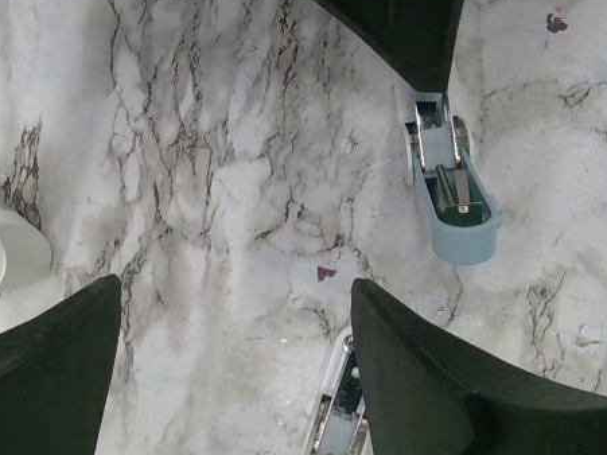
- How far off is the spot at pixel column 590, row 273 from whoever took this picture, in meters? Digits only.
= 0.246
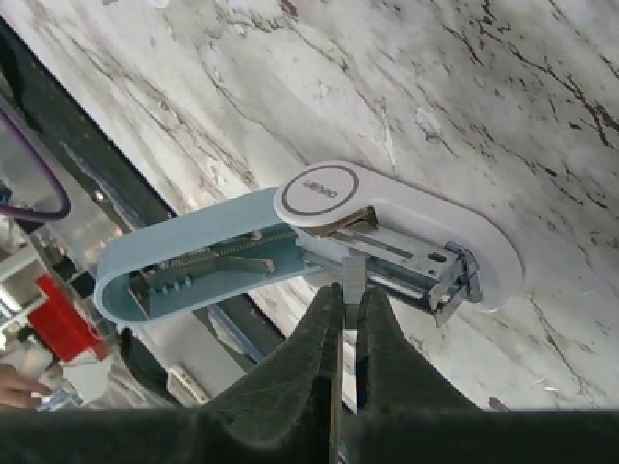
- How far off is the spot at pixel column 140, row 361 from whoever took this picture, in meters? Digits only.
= 1.179
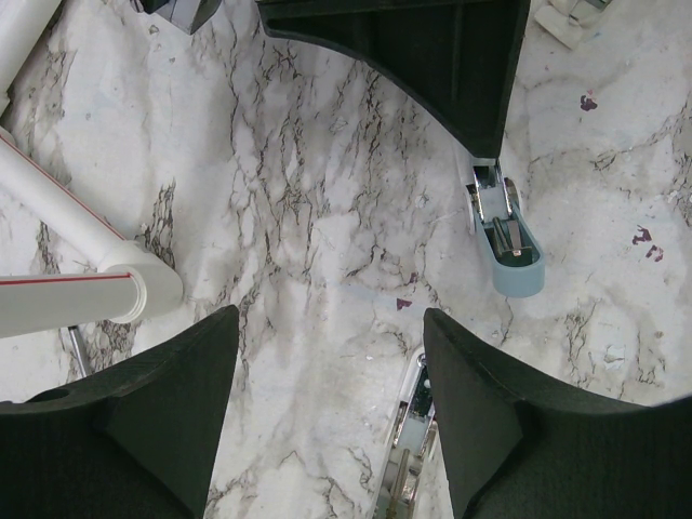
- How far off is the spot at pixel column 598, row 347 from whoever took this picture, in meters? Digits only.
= 0.236
